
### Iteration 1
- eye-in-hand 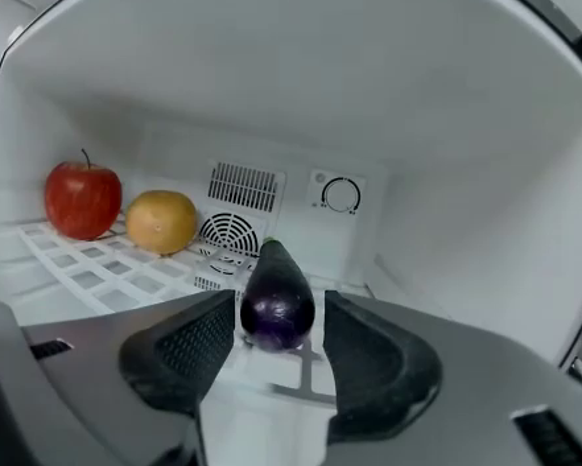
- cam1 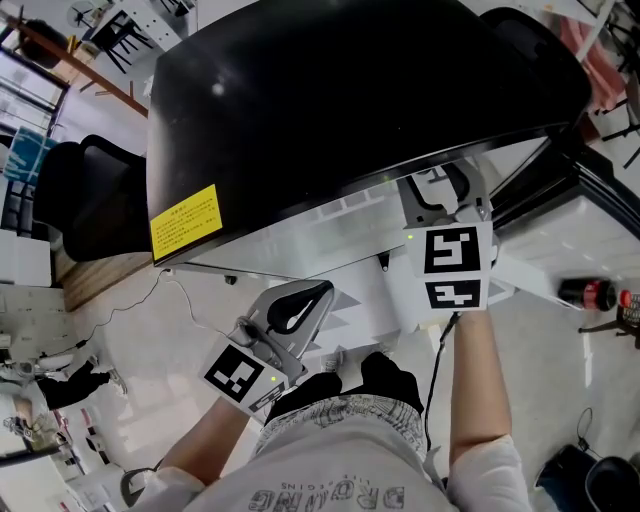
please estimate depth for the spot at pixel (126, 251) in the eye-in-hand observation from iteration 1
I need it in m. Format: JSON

{"estimate_m": 0.155}


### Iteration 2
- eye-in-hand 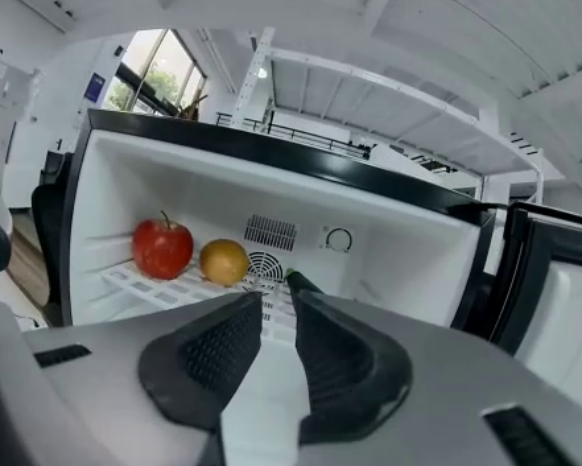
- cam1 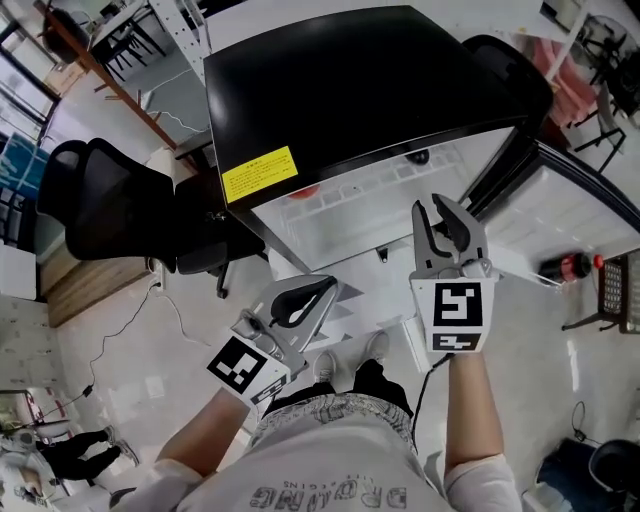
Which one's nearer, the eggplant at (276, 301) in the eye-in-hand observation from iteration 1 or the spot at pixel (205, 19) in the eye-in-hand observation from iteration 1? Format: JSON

{"estimate": "spot at pixel (205, 19) in the eye-in-hand observation from iteration 1"}

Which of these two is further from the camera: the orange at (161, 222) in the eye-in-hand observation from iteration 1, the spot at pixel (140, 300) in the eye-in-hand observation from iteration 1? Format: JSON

{"estimate": "orange at (161, 222) in the eye-in-hand observation from iteration 1"}

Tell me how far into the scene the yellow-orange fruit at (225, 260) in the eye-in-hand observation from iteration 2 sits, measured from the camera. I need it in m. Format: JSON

{"estimate_m": 0.248}

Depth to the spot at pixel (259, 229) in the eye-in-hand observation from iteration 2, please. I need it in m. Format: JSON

{"estimate_m": 0.349}

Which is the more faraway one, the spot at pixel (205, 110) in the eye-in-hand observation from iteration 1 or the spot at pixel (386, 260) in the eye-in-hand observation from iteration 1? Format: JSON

{"estimate": "spot at pixel (386, 260) in the eye-in-hand observation from iteration 1"}

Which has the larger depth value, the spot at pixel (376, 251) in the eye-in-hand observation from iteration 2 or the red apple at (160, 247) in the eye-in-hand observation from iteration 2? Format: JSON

{"estimate": "spot at pixel (376, 251) in the eye-in-hand observation from iteration 2"}

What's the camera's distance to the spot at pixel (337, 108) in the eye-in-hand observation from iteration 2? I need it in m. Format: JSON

{"estimate_m": 1.063}

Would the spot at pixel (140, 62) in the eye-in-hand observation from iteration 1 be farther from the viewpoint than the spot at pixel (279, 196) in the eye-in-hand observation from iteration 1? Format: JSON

{"estimate": false}

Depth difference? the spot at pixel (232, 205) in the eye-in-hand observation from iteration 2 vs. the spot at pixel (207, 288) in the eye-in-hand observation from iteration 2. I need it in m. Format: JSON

{"estimate_m": 0.086}

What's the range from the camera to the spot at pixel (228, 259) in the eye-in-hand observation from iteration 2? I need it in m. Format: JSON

{"estimate_m": 0.250}

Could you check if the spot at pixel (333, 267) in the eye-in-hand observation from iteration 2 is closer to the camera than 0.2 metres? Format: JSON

{"estimate": false}

